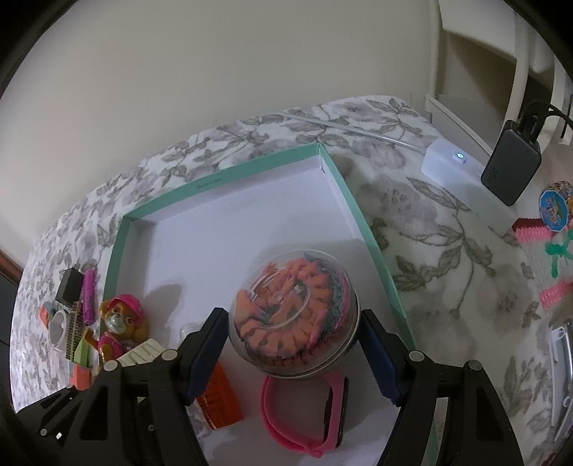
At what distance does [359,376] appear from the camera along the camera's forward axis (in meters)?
0.113

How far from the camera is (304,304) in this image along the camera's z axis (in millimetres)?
104

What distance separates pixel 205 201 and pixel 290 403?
0.195m

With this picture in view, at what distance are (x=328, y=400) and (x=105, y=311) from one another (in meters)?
0.177

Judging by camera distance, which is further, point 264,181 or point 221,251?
point 264,181

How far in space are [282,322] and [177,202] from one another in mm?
175

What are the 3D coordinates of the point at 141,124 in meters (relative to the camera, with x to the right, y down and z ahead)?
(-0.271, -0.233, 0.281)

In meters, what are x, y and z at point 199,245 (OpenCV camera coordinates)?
(-0.082, -0.007, 0.186)

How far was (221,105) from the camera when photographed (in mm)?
291

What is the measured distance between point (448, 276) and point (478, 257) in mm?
40

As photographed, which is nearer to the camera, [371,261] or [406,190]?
[371,261]

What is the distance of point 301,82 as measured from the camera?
0.276 m

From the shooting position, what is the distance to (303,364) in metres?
0.092

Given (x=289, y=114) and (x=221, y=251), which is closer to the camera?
(x=221, y=251)

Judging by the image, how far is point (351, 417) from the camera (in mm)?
101

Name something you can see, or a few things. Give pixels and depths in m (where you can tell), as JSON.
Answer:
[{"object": "lid", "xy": [365, 229], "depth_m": 0.137}, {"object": "clear round tub", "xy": [295, 315]}, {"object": "pink wristband", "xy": [304, 423], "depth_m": 0.103}]

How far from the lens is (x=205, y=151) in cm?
27.5

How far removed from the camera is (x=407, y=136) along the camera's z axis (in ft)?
0.725
